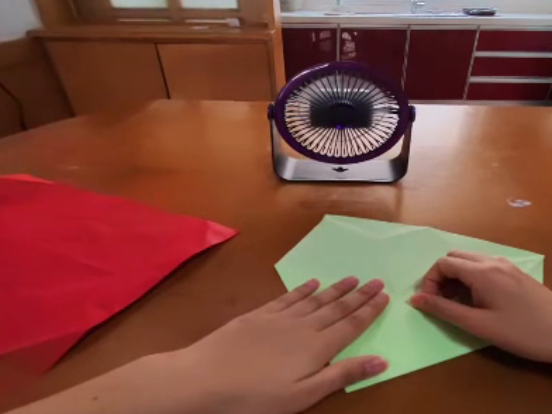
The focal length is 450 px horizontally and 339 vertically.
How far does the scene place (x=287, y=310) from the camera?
311 mm

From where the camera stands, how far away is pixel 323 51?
6842mm

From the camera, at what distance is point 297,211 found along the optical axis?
46.6 centimetres

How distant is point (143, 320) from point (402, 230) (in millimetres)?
238

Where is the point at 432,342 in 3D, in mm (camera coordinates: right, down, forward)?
(107, 122, 291)

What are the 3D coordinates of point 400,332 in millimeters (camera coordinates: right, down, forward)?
(87, 115, 300)

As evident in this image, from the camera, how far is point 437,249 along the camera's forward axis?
384mm

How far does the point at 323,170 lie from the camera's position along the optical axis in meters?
0.555

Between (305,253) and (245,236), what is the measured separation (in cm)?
6.6

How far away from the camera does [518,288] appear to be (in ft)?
0.876

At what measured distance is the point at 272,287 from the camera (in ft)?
1.186

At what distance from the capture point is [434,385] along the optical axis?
0.258 m

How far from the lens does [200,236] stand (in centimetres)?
42.7

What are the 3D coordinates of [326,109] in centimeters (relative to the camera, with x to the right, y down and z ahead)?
(6.1, -14.5, 50.1)
